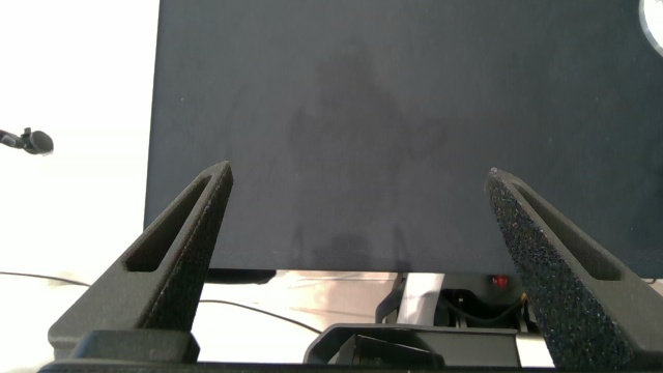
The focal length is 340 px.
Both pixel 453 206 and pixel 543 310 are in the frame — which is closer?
pixel 543 310

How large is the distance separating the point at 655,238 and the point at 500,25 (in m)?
0.28

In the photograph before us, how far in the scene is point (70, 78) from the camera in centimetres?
42.1

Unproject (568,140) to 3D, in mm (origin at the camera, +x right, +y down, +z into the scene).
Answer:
(253, -49, 356)

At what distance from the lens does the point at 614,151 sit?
0.35m

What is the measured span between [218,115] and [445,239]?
0.940 ft

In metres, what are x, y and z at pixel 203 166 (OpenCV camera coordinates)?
(-0.144, -0.022, 0.378)

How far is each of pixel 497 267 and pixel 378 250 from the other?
4.91 inches

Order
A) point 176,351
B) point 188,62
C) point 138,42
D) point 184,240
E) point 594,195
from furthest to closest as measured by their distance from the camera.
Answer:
1. point 138,42
2. point 188,62
3. point 594,195
4. point 184,240
5. point 176,351

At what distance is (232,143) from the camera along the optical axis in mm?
378

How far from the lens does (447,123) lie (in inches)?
14.42

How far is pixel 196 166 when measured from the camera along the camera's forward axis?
1.241 ft

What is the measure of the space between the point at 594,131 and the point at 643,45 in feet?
0.35

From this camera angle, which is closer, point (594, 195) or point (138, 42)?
point (594, 195)

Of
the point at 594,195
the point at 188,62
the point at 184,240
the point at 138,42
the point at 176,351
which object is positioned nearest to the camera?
the point at 176,351

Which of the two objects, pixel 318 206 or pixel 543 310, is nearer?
pixel 543 310

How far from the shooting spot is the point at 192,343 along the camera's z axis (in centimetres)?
6.4

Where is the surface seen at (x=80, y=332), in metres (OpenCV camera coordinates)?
(-0.047, 0.028, 0.063)

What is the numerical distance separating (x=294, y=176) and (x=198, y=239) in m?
0.28

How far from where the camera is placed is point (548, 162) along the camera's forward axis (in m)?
0.36

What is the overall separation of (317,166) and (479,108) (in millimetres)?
188

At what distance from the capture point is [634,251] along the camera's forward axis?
34.1cm

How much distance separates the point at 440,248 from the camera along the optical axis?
355 millimetres
